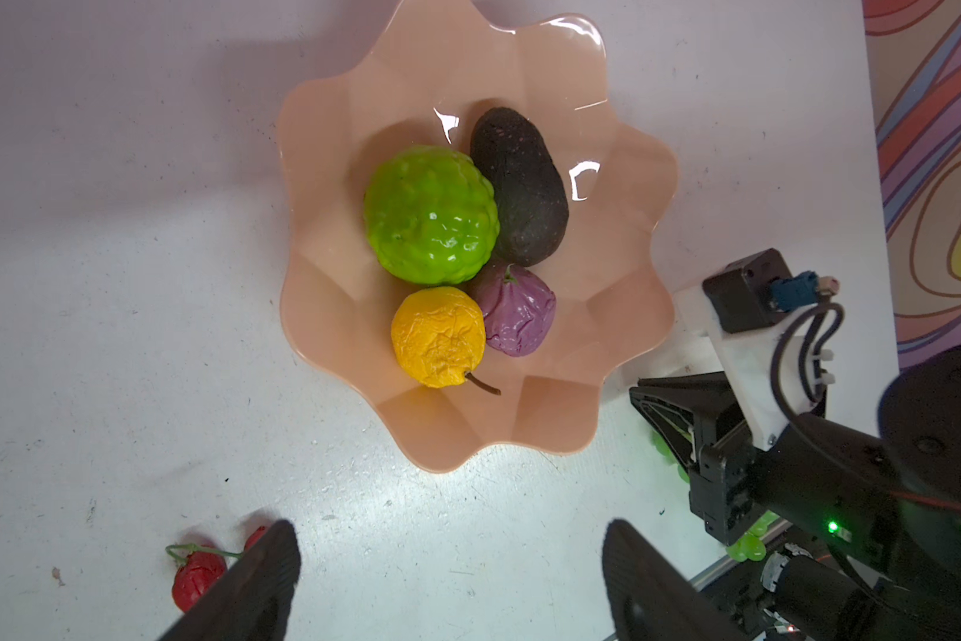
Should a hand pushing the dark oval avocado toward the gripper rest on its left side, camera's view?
No
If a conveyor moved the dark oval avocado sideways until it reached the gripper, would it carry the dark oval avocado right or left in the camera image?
Left
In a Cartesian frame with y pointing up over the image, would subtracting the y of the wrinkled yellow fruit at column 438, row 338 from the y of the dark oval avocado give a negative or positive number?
Positive
